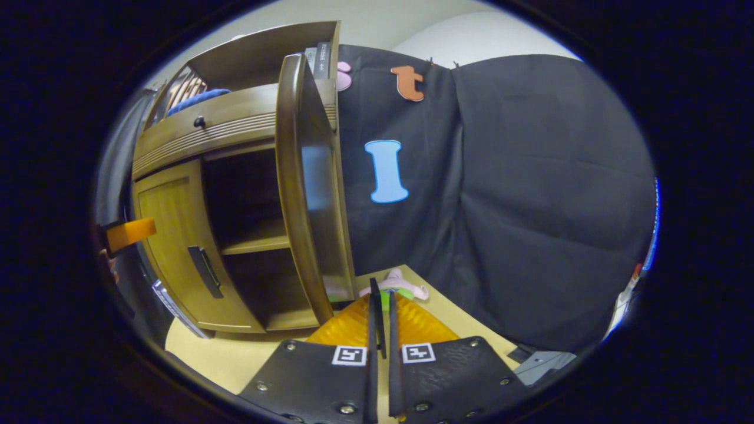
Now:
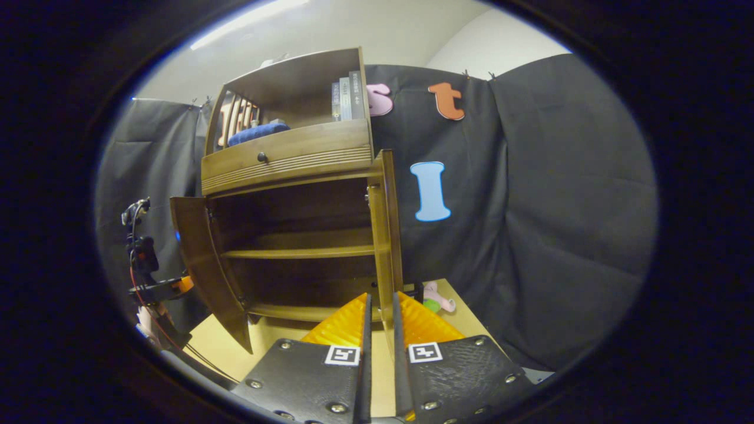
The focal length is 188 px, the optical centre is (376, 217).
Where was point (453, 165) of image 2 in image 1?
[410, 145]
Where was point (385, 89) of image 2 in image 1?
[346, 67]
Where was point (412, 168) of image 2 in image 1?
[367, 146]
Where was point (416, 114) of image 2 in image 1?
[375, 93]
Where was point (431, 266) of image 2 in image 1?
[388, 251]
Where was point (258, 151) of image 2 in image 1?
[196, 116]
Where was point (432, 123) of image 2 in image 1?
[391, 102]
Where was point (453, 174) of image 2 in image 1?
[410, 153]
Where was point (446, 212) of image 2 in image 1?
[404, 192]
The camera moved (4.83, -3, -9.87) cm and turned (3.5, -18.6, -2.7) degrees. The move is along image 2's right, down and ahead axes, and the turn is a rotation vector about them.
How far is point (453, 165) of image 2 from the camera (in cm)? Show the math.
Match in image 1: (410, 145)
Lens distortion: too large to triangulate
Depth by eye: about 82.1 cm
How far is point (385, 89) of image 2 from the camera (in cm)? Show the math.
Match in image 1: (346, 67)
Lens distortion: too large to triangulate
Depth by eye: about 71.7 cm
